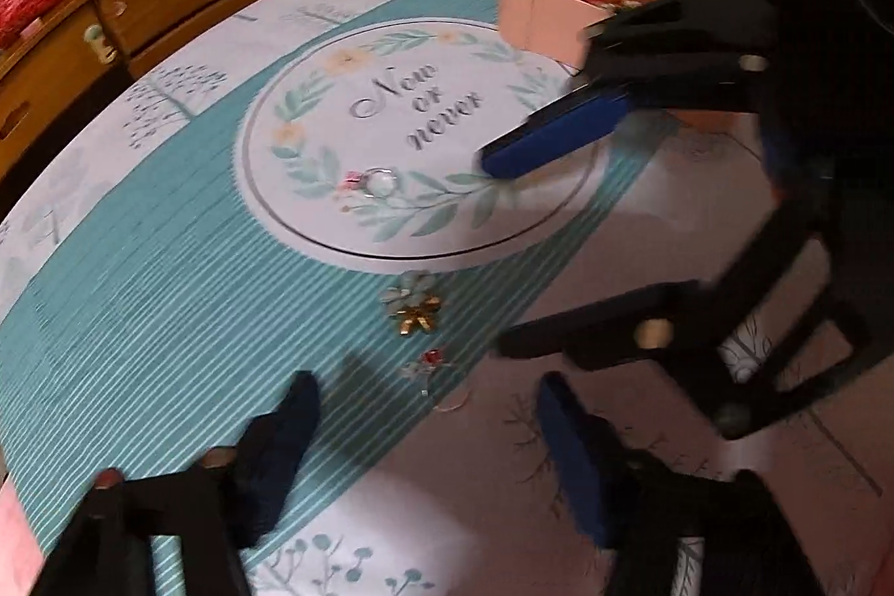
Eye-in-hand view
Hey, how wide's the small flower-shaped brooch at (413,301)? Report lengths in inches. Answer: approx. 0.8 inches
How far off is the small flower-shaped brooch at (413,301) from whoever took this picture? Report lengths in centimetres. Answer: approx. 15.1 centimetres
